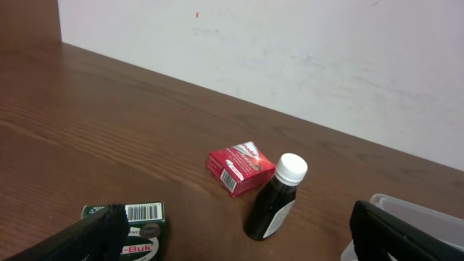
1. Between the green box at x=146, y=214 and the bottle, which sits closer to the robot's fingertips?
the green box
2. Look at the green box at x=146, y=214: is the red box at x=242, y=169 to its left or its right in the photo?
right
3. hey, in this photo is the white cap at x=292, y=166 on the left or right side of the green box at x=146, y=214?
right
